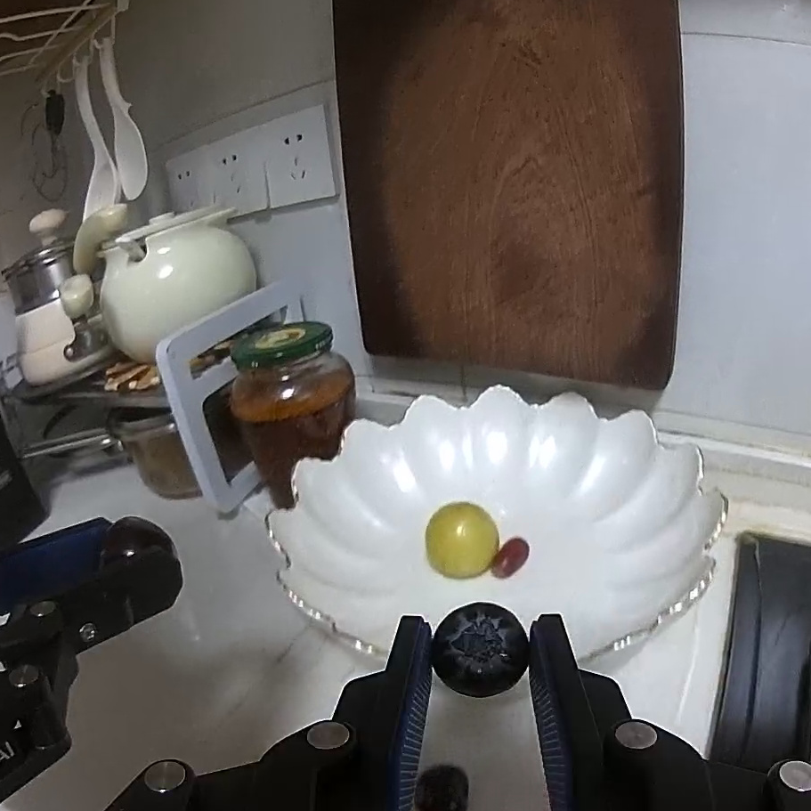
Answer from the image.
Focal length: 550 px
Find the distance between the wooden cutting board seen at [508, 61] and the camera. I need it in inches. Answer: 11.7 inches.
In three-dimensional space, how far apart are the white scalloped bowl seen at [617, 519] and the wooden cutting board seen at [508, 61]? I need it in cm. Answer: Straight line: 34.0 centimeters.
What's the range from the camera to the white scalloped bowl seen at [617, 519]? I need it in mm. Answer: Looks like 393 millimeters.
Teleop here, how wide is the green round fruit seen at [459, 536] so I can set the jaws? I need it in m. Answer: I'd estimate 0.047 meters.
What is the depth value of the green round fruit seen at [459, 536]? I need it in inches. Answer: About 13.5 inches.
